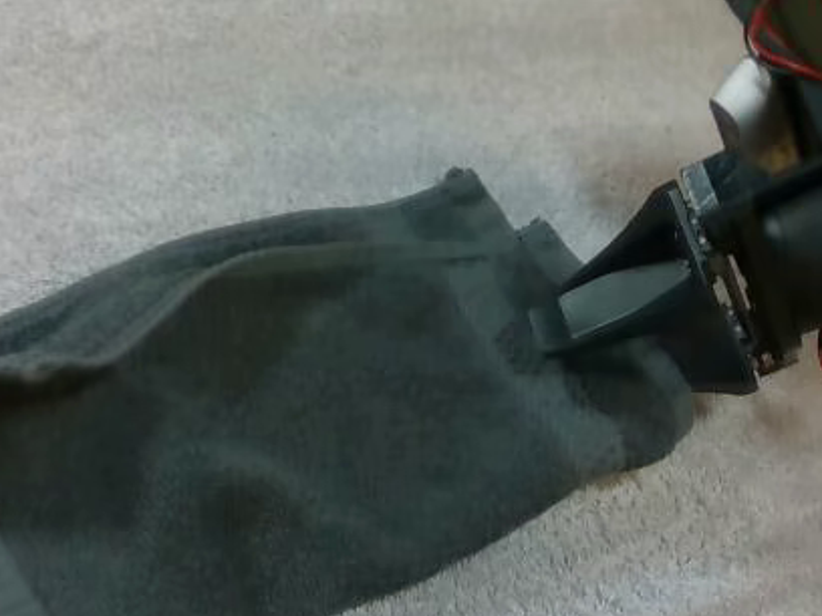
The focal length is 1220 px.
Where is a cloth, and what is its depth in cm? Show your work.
Location: (246, 431)
Edges: (184, 240), (359, 603)
Size in pixels = √((359 − 184)² + (603 − 240)²) = 403 px
Physical size ≈ 12.8 cm
Distance = focal length × physical size ÷ size in pixels = 1220 × 12.8 ÷ 403 = 38.7 cm
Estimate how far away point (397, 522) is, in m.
0.386
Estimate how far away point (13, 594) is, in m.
0.315
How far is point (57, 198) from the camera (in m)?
0.374
